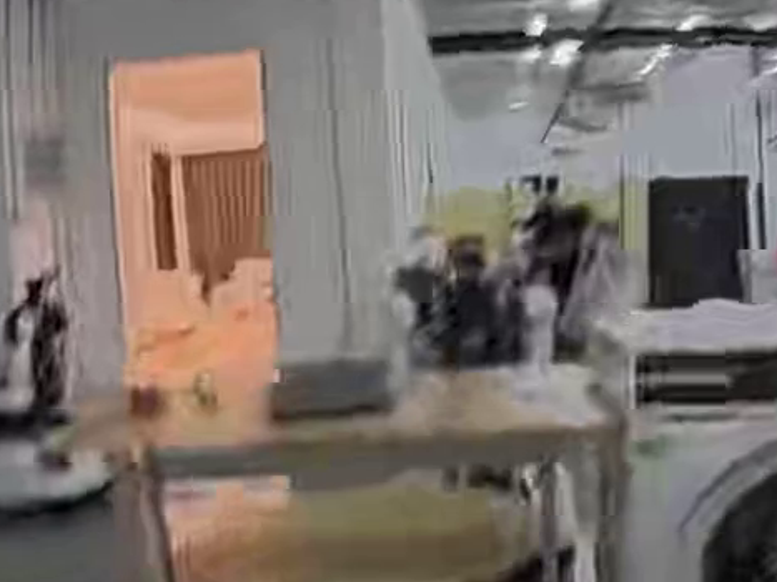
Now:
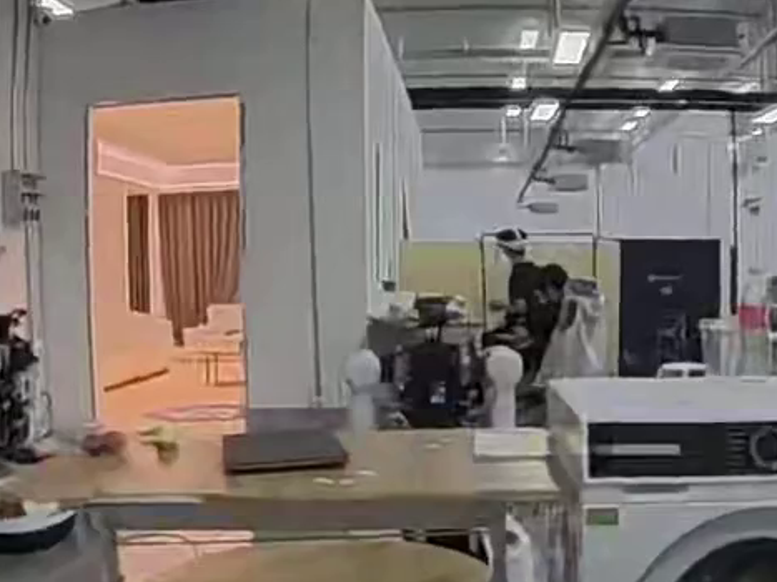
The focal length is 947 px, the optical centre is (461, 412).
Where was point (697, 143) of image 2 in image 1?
[720, 80]
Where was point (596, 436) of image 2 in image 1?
[643, 366]
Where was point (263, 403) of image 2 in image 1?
[295, 355]
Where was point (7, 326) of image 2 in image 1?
[38, 291]
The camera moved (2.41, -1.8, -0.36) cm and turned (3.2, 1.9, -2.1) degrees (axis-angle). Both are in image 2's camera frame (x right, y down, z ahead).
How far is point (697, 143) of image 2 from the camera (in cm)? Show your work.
Same point in image 1: (720, 80)
Lens distortion: too large to triangulate
Depth by eye: about 800.0 cm
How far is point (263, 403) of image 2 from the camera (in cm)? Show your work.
Same point in image 1: (295, 355)
Lens distortion: small
With the camera's turn undone = (295, 355) rotated by (-3.2, -1.9, 2.1) degrees = (264, 401)
Parallax in y = 401 - 403 = -2 px, too small to triangulate
Depth by eye: about 645.4 cm
